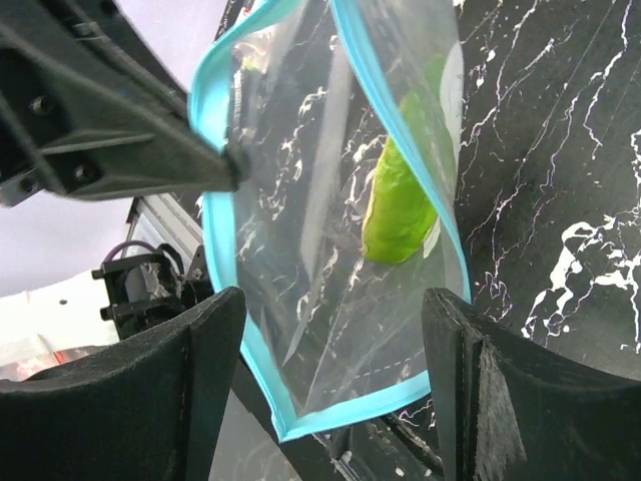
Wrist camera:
**Report the depth value at the spot at (6, 135). Use m. Just the number.**
0.184

**What depth would a depth sensor at the camera report for the spot at (545, 264)? Use m. Just the number.**
0.299

**What's the distance from my viewpoint to the spot at (73, 175)? Use m. Just the number.**
0.191

**From this vantage point, how far off is the spot at (215, 91)? Use m. Just the number.**
0.160

**Next: the spot at (95, 236) or the spot at (57, 71), which is closer to the camera?**
spot at (57, 71)

